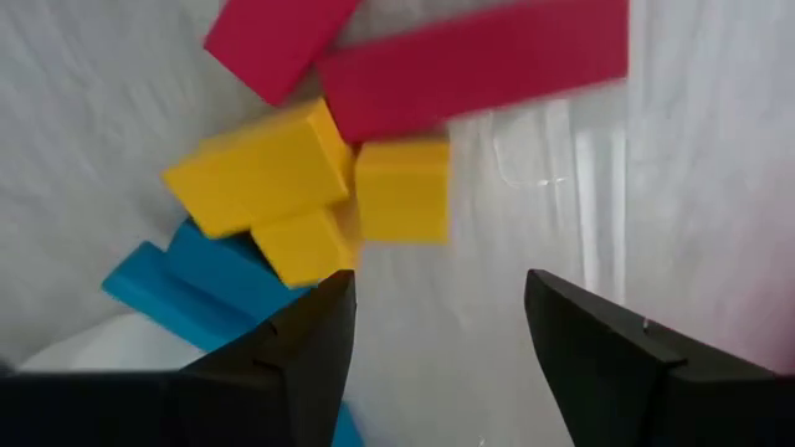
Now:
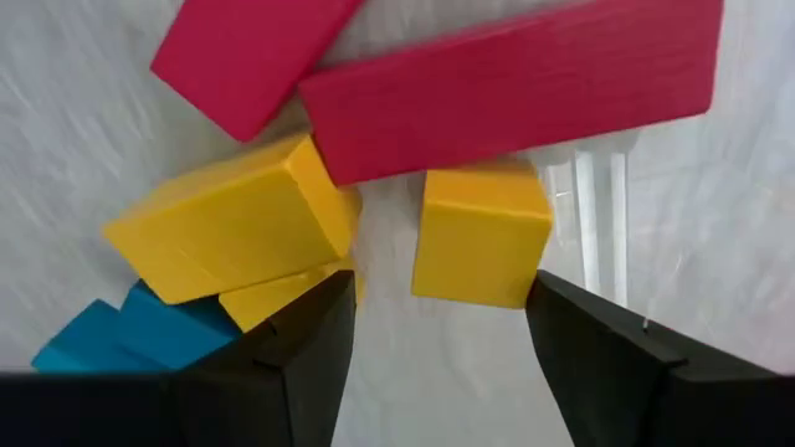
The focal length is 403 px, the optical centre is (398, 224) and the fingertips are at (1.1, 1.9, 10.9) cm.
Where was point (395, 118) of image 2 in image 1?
[391, 85]
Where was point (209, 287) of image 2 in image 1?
[244, 221]
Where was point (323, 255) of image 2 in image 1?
[336, 195]
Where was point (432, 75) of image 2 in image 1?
[420, 52]
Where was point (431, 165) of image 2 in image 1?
[419, 121]
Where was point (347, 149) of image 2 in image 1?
[354, 111]
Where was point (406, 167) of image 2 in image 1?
[400, 122]
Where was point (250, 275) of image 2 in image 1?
[277, 211]
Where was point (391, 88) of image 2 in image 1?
[388, 63]
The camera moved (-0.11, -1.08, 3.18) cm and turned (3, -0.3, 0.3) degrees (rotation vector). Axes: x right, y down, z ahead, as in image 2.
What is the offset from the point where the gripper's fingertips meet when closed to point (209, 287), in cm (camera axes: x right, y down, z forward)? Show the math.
Match in image 1: (244, 221)
Lens distortion: small
Without the rotation = (244, 221) rotated by (-3, 0.3, -0.3) degrees = (246, 243)
Shift in y = 243 - 287 = -44 px
Pixels from centre = 243 - 224 = 19 px
Depth = (focal length * move down - pixels from centre * move ahead) / shift = (403 * (-1.08) - 19 * 3.18) / (-44) = (-435.24 - 60.42) / (-44) = -495.66 / (-44) = 11.3 cm
Right of the camera = (x - centre x) * depth / focal length = (209 - 398) * 11.3 / 403 = -5.3 cm
Down from the camera = (y - centre y) * depth / focal length = (287 - 224) * 11.3 / 403 = 1.8 cm
Offset = (right, down, depth) - fingertips = (-5.3, 1.8, 11.3) - (1.1, 1.9, 10.9) = (-6.4, -0.1, 0.4) cm
Between the fingers? no
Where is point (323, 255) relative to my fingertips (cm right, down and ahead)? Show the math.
Match in image 1: (336, 195)
Lens distortion: small
Without the rotation = (336, 195) rotated by (-3, 0.3, -0.3) degrees = (338, 216)
Shift in y = 216 - 255 = -39 px
Pixels from centre = 216 - 224 = -8 px
Depth = (focal length * move down - pixels from centre * move ahead) / shift = (403 * (-1.08) - (-8) * 3.18) / (-39) = (-435.24 - (-25.44)) / (-39) = -409.8 / (-39) = 10.5 cm
Right of the camera = (x - centre x) * depth / focal length = (323 - 398) * 10.5 / 403 = -2.0 cm
Down from the camera = (y - centre y) * depth / focal length = (255 - 224) * 10.5 / 403 = 0.8 cm
Offset = (right, down, depth) - fingertips = (-2.0, 0.8, 10.5) - (1.1, 1.9, 10.9) = (-3.1, -1.1, -0.4) cm
Between the fingers? maybe
